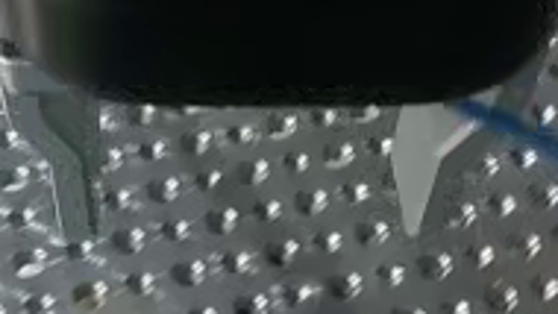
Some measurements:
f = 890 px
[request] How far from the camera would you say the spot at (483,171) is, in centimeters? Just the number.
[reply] 28.6
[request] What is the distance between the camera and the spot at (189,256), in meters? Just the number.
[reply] 0.254
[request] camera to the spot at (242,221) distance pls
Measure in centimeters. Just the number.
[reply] 26.3
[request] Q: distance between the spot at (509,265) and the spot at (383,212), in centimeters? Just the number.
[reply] 3.9
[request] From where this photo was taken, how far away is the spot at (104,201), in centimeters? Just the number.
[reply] 25.9
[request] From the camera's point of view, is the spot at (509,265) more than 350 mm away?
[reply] nope
